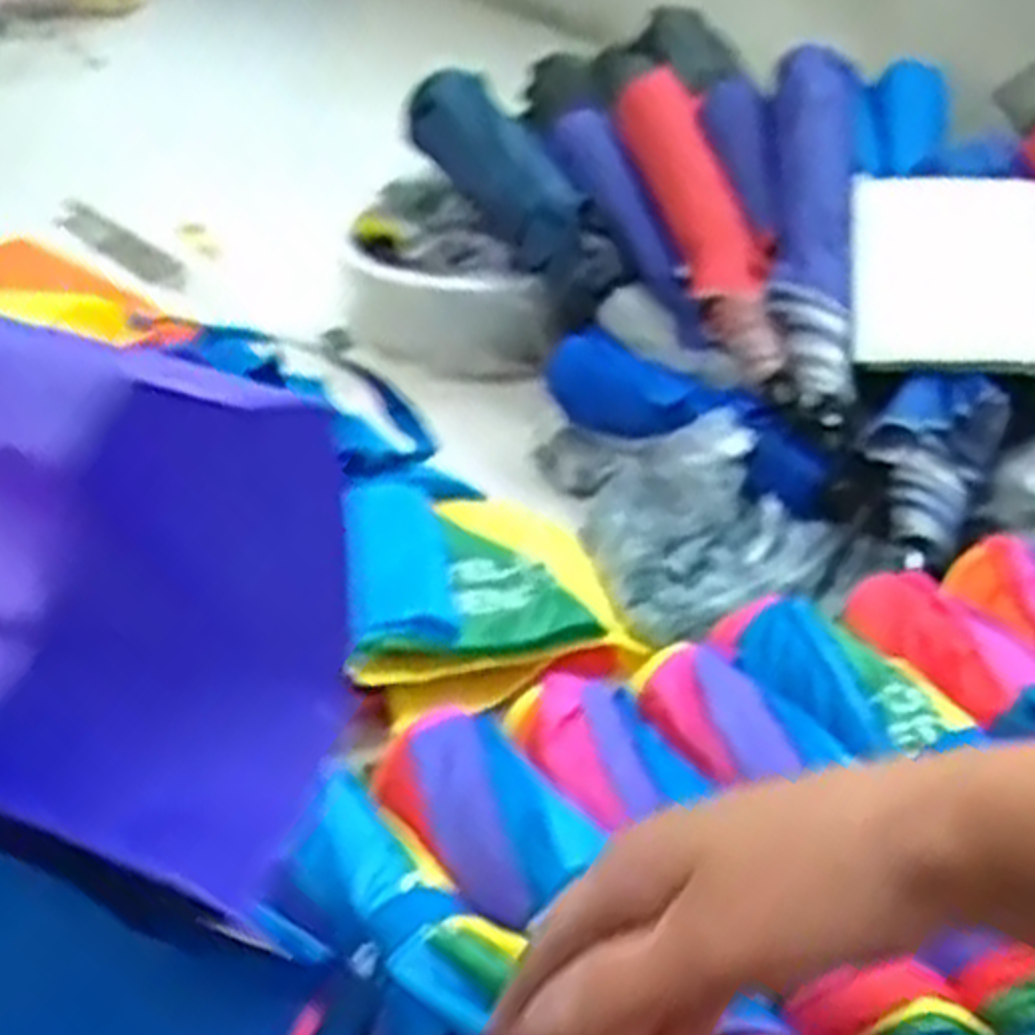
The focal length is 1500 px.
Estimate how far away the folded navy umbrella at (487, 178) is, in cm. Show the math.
Endpoints: (423, 80), (574, 250)
True size ≈ 15.6 cm
Apparent size = sqrt((574 - 423)^2 + (250 - 80)^2) = 227 px
Depth = focal length * true size / apparent size = 1500 * 15.6 / 227 = 103.1 cm
